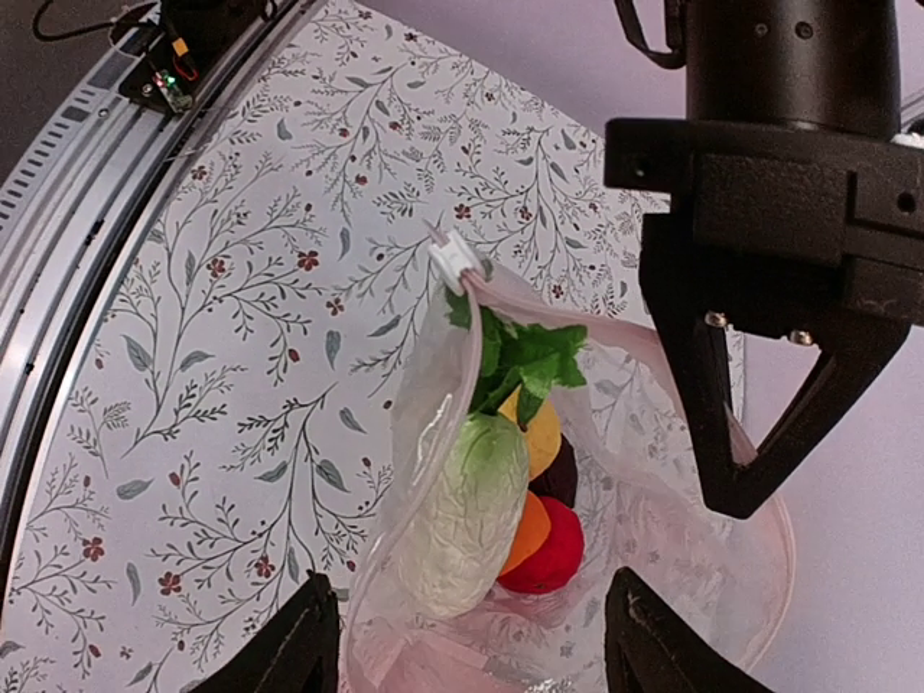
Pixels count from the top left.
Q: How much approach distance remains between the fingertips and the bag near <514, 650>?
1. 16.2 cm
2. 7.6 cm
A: 1
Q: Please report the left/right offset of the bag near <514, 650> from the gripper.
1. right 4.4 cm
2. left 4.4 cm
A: 1
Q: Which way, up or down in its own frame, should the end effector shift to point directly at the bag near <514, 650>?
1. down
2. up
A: 1
